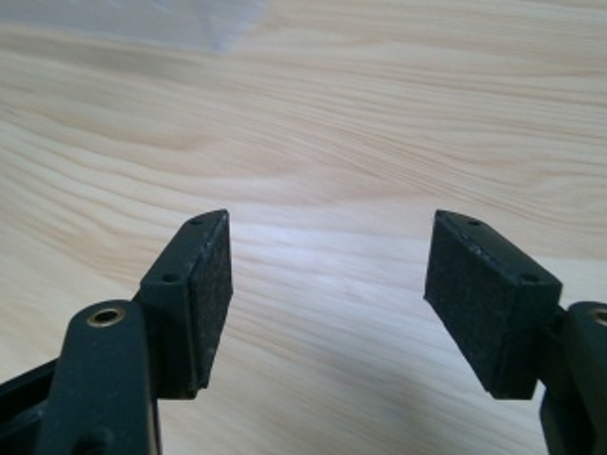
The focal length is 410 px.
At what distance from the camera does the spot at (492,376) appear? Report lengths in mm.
79 millimetres
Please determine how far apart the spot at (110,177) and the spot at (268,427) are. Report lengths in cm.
14.0 centimetres
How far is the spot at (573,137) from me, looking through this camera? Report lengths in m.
0.176 metres
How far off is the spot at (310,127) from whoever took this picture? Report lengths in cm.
20.0 centimetres
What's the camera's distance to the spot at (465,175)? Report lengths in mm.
172 millimetres
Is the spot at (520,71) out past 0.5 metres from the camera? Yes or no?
No
